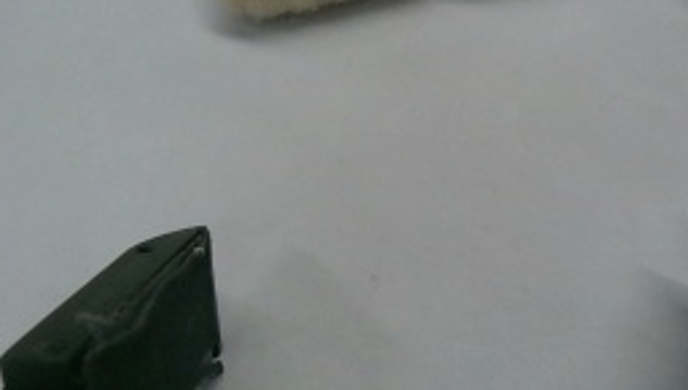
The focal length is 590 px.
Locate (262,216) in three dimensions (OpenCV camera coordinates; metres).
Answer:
(-0.015, 0.004, 0.116)

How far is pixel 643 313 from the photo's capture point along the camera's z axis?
0.317 ft

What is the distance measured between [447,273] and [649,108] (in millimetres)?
57

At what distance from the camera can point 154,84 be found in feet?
0.45

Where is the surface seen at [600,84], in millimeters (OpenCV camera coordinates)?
(56, -24, 122)

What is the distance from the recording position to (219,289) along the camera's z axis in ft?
0.36

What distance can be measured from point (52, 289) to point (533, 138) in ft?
0.32

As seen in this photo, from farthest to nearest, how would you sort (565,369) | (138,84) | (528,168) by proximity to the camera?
(138,84)
(528,168)
(565,369)

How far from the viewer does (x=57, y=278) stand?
0.11m

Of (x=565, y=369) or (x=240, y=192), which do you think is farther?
(x=240, y=192)

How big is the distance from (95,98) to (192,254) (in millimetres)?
69

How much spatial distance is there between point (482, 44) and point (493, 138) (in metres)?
0.03

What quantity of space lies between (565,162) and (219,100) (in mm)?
75

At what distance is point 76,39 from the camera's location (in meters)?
0.15

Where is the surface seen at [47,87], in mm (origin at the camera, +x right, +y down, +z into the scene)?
(-65, -24, 139)

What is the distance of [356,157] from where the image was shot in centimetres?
12.0

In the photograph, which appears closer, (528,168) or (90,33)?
(528,168)

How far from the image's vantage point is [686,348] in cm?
9.3

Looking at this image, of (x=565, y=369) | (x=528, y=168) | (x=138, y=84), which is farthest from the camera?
(x=138, y=84)

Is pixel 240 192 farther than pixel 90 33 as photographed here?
No

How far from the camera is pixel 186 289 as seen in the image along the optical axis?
0.263 ft

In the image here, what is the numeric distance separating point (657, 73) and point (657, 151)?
2.1cm

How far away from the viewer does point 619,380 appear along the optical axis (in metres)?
0.09
